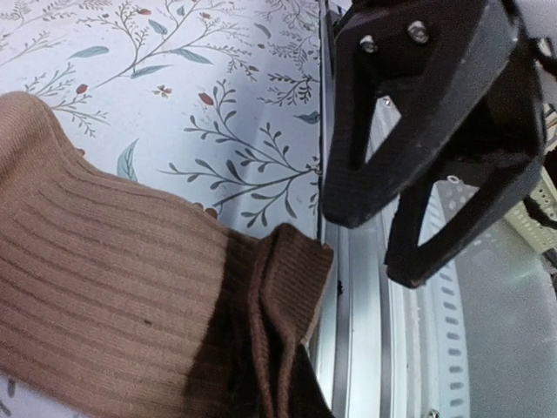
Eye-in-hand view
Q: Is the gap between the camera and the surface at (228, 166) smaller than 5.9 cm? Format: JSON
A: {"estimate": false}
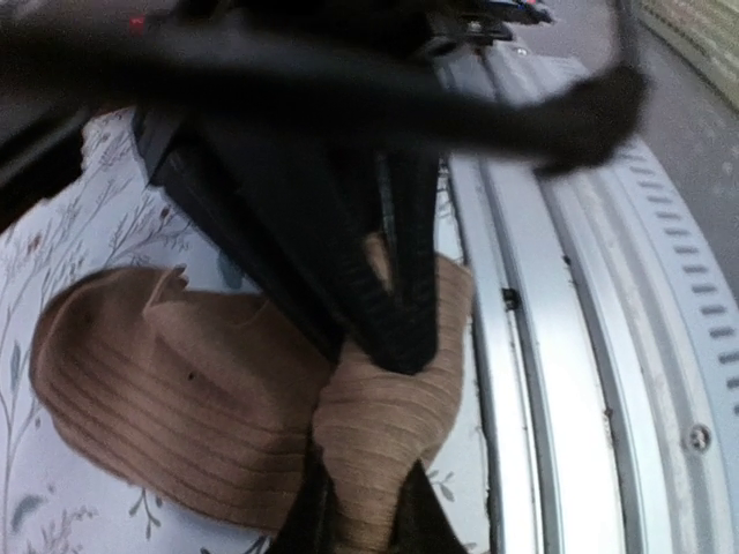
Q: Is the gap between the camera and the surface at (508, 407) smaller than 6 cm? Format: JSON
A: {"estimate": false}
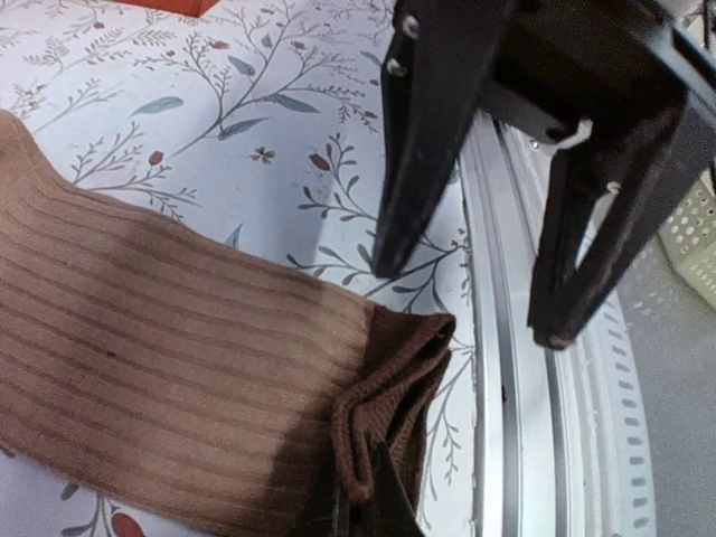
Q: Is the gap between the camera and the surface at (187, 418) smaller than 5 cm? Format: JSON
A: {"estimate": false}
